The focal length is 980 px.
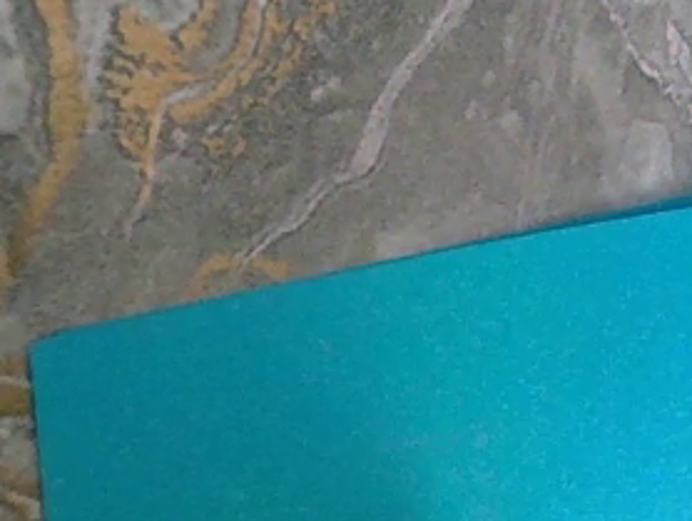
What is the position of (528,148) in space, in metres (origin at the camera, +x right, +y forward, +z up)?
(0.016, 0.086, 0.010)

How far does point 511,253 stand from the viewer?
0.086 metres

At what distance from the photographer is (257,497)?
77mm

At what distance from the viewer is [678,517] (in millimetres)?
114

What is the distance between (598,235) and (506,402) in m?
0.018

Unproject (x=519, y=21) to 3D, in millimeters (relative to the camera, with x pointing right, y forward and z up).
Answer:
(15, 81, 20)

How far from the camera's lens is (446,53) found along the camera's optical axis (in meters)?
0.077

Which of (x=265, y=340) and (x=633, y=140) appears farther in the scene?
(x=633, y=140)

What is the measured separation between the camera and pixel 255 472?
76mm

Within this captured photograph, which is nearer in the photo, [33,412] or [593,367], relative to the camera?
[33,412]

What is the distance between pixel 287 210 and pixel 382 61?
0.044ft

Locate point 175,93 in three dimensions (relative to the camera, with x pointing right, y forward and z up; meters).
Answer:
(-0.011, 0.065, 0.011)

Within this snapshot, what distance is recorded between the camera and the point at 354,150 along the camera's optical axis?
0.074 meters

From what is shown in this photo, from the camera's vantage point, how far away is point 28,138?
0.196ft

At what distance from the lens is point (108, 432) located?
68 mm

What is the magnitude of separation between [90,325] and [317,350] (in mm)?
19

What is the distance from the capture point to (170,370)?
69 millimetres

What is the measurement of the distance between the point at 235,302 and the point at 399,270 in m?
0.015

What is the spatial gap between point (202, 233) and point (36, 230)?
0.038ft
